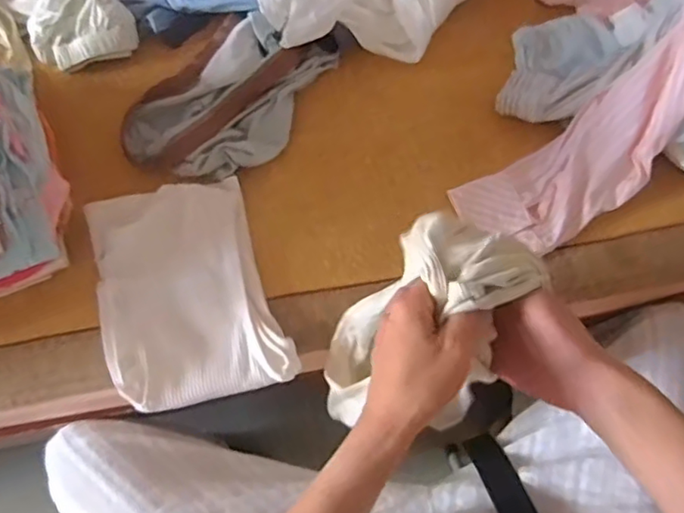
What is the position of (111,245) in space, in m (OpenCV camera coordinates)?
(-0.225, -0.011, 0.577)

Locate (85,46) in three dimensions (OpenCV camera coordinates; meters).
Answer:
(-0.280, -0.230, 0.648)

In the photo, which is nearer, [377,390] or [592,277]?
[377,390]

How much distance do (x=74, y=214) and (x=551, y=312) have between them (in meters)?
0.491

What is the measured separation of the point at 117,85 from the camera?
66.7 cm

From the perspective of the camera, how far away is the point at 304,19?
0.618 meters

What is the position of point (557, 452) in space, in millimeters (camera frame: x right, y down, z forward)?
(202, 184, 557)

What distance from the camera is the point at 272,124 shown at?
2.088 feet

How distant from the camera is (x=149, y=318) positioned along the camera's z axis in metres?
0.568

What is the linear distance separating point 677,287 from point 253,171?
1.507 ft

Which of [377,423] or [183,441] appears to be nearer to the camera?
[377,423]

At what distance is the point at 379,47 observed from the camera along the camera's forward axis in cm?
66.4

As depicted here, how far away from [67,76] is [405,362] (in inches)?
20.68

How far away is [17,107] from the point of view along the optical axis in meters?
0.553

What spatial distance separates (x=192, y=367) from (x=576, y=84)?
49.0 cm

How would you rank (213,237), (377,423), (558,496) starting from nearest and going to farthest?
1. (377,423)
2. (558,496)
3. (213,237)

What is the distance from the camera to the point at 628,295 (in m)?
0.612

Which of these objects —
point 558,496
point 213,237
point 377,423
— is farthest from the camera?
point 213,237

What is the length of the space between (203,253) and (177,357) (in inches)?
4.14

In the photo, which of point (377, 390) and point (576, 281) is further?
point (576, 281)

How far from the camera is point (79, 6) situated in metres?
0.649

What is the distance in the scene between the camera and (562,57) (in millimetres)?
667

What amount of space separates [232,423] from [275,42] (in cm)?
53.9
